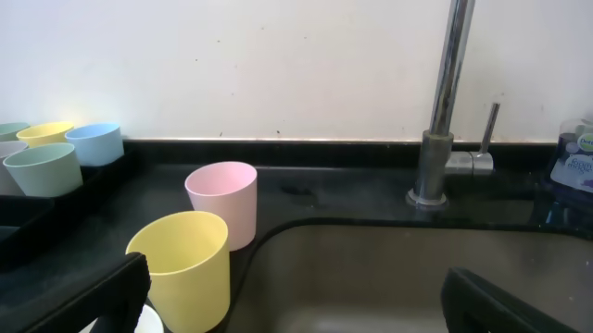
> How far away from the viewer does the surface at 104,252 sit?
0.347 metres
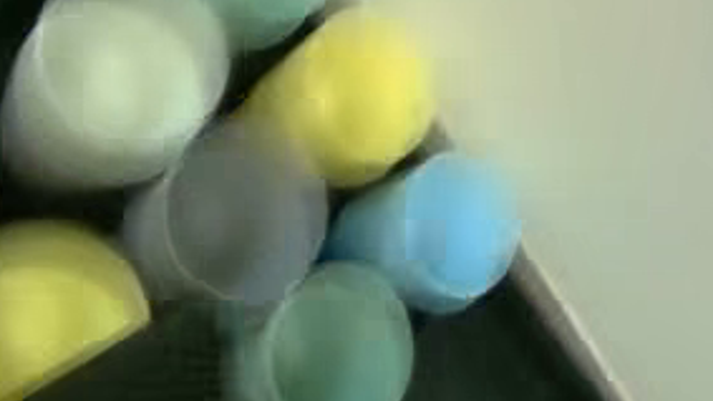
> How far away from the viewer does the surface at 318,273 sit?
0.425 metres
